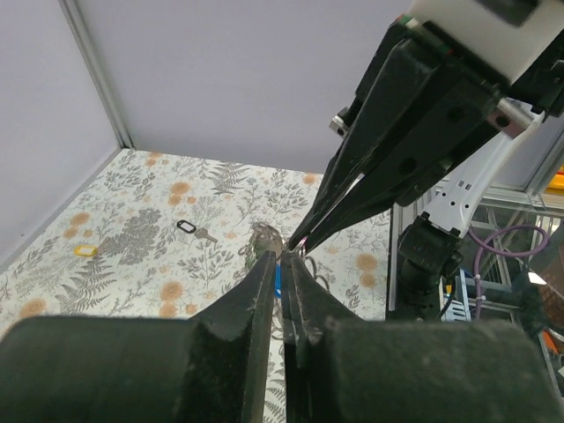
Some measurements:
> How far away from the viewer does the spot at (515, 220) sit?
The spot at (515, 220) appears at a camera distance of 73.0 cm.
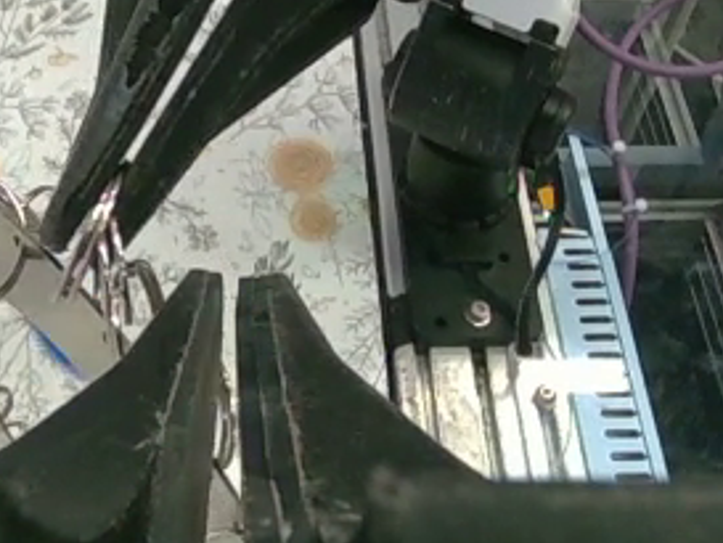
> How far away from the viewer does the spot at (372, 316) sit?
The spot at (372, 316) appears at a camera distance of 57.5 cm.
